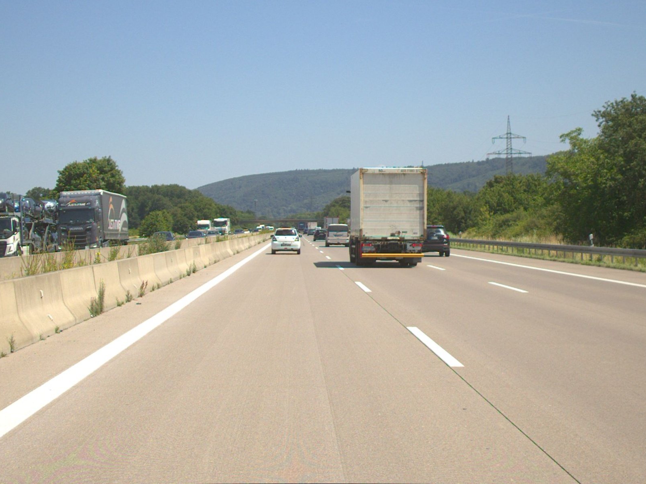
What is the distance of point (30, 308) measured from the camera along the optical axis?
18037 millimetres

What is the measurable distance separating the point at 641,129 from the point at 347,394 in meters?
67.9

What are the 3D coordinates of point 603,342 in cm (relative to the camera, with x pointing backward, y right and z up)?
(-1870, 377, -134)

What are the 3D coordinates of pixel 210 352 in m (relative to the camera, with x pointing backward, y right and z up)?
(-16.88, -1.37, -1.34)

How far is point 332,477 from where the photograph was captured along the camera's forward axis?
27.9 feet

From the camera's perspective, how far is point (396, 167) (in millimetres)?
51642

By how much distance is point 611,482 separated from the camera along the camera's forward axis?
838cm

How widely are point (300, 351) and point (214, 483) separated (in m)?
8.80

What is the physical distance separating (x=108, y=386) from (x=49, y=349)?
424 cm

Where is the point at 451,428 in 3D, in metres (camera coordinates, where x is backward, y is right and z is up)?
(-10.46, 0.97, -1.40)

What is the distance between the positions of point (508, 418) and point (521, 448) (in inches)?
61.5

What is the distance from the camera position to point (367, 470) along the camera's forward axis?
876cm

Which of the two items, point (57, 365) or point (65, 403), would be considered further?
point (57, 365)

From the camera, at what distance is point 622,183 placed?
77.5 meters

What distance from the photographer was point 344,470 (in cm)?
868

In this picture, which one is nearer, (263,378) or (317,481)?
(317,481)

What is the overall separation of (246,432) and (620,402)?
3.79m

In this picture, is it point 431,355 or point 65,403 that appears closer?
point 65,403

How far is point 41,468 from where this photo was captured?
871cm

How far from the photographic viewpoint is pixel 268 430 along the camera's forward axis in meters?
10.4

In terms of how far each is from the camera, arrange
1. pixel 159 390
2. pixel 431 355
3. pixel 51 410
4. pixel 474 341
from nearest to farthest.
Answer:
pixel 51 410 < pixel 159 390 < pixel 431 355 < pixel 474 341

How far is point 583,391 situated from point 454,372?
1.87m

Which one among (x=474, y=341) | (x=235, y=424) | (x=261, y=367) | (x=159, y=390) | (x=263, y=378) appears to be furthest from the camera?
(x=474, y=341)
